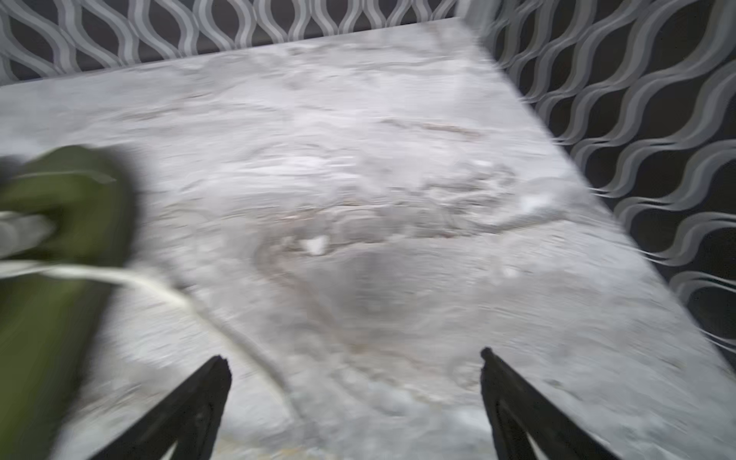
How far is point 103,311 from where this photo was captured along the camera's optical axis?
0.209 m

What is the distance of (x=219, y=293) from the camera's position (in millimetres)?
218

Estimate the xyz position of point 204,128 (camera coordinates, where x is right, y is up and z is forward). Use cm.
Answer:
(-18.0, 10.7, 30.5)

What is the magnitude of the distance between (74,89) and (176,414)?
456mm

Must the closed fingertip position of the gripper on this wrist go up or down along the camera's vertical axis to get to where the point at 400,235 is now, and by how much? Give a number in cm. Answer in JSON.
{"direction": "up", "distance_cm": 4.2}

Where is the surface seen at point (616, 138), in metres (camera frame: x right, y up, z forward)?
(0.265, 0.082, 0.261)

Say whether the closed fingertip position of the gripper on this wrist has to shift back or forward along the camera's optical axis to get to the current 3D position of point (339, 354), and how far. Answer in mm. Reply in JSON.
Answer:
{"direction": "forward", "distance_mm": 105}

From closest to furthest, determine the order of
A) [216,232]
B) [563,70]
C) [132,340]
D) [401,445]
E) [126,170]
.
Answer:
[401,445], [132,340], [216,232], [126,170], [563,70]

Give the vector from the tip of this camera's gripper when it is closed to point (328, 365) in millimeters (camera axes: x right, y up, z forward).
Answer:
(-22, -49, 102)

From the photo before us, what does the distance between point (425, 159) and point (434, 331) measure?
17.3 cm

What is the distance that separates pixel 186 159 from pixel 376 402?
0.291 m

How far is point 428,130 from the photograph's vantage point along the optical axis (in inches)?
12.44

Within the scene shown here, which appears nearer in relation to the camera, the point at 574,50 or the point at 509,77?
the point at 574,50

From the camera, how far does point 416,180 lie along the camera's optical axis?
28.0 centimetres

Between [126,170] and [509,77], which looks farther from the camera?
[509,77]

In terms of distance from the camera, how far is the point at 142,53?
385 mm

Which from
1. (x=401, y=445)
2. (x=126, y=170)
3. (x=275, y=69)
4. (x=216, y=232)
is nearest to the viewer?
(x=401, y=445)

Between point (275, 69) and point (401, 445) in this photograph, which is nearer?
point (401, 445)

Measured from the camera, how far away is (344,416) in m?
0.183

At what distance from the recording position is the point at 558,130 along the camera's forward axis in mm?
309

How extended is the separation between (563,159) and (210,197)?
0.397m

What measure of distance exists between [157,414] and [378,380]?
0.511 ft

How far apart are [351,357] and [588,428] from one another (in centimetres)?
17.4

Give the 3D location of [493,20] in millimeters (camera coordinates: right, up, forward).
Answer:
(201, 279, 377)

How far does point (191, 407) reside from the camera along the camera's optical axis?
7.5 centimetres

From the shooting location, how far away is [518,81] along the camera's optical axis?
0.348 m

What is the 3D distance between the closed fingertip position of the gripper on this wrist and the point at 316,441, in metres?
0.123
